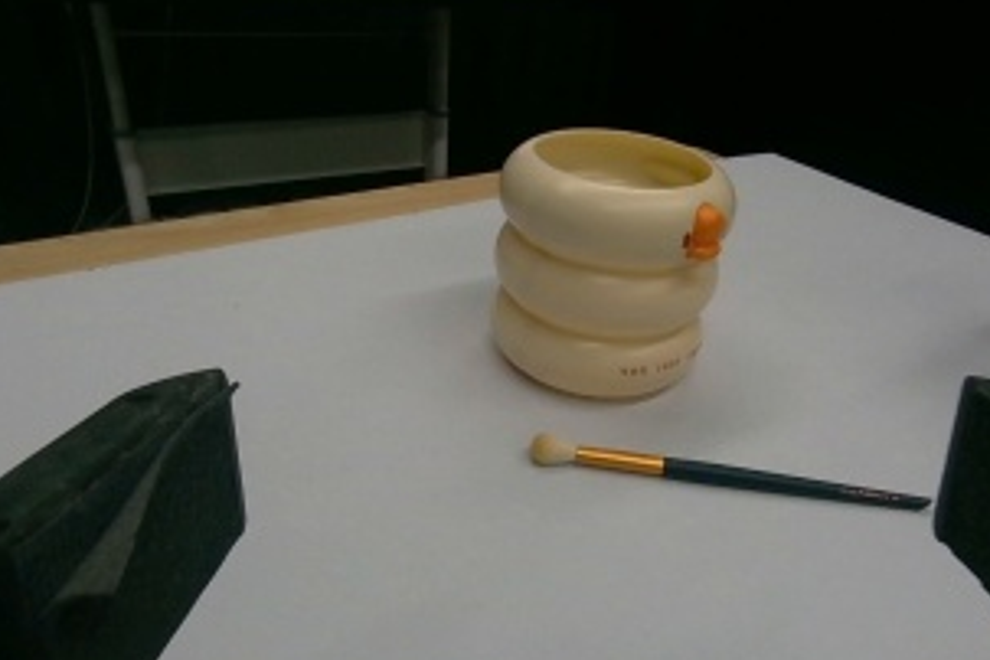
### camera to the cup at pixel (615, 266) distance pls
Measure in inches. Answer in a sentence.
Seen from the camera, the cup at pixel (615, 266) lies at a depth of 11.2 inches.

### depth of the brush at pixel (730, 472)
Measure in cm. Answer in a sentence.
Measured from the camera, the brush at pixel (730, 472) is 28.5 centimetres away.

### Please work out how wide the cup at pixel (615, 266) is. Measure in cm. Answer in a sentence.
The real-world width of the cup at pixel (615, 266) is close to 9.5 centimetres.

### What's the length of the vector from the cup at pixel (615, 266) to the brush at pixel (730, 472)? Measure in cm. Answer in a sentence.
The direct distance between the cup at pixel (615, 266) and the brush at pixel (730, 472) works out to 9.5 centimetres.

